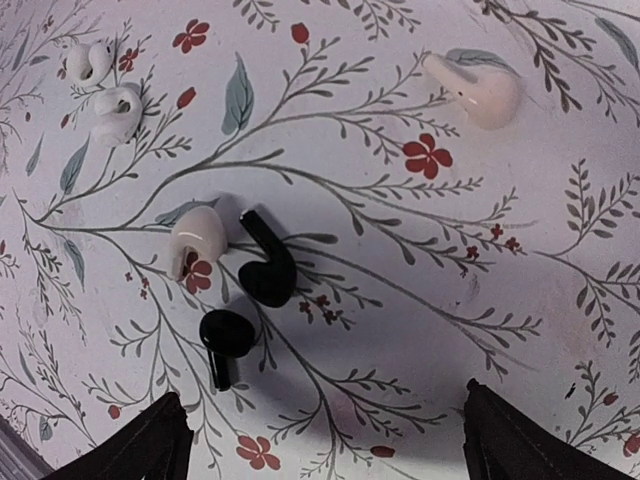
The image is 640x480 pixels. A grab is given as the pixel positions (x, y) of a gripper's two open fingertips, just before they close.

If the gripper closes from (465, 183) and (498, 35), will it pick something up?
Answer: Yes

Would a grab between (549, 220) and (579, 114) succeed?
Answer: No

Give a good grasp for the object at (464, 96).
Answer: [[435, 192], [514, 25]]

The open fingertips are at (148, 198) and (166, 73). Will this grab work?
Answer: No

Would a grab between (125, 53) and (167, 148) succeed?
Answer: No

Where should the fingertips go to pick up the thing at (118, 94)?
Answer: [[115, 176], [128, 65]]

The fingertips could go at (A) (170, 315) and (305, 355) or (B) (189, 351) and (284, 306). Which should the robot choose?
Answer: A

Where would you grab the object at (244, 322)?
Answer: [[177, 322], [298, 335]]

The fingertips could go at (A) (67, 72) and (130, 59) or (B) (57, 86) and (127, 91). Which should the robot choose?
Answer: A

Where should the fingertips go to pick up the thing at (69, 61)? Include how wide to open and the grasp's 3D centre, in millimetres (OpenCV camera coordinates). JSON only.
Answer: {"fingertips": [[62, 77], [136, 56]], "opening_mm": 60, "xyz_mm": [-110, -82, 126]}

